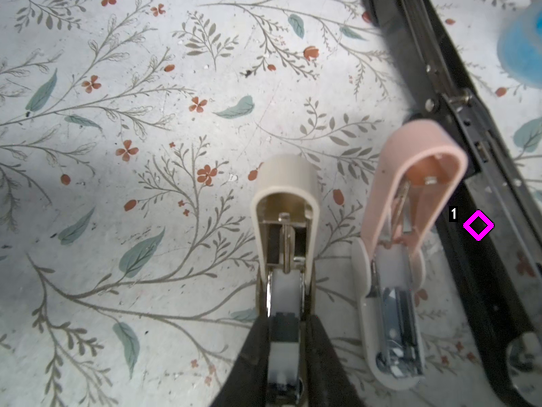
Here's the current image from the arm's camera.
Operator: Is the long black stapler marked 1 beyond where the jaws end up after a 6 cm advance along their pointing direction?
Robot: no
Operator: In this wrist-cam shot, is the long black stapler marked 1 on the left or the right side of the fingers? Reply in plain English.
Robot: Looks like right.
